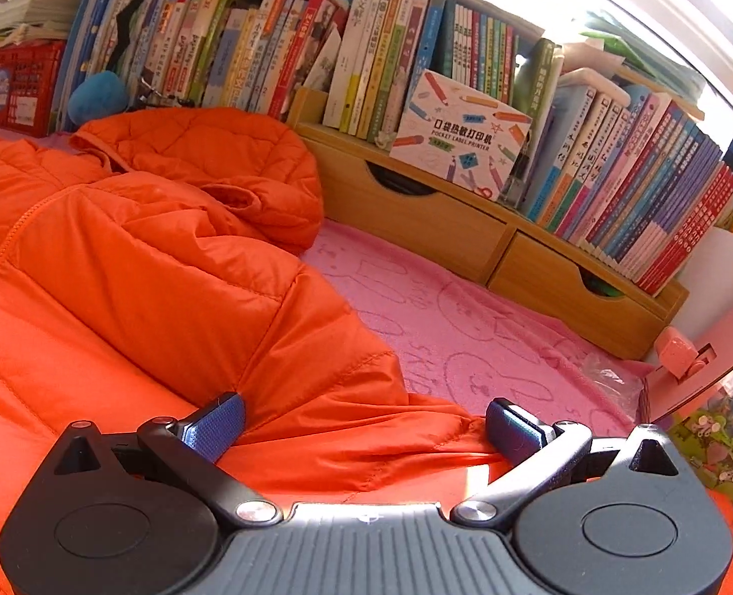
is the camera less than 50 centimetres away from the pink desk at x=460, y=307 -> Yep.
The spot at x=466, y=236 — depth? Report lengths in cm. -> 35.6 centimetres.
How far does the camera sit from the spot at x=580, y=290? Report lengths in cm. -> 35.0 centimetres.
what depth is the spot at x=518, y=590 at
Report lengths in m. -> 0.036 metres.
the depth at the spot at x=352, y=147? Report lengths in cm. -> 34.4 centimetres.
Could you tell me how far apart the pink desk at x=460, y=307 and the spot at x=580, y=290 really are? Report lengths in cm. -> 14.4 centimetres.
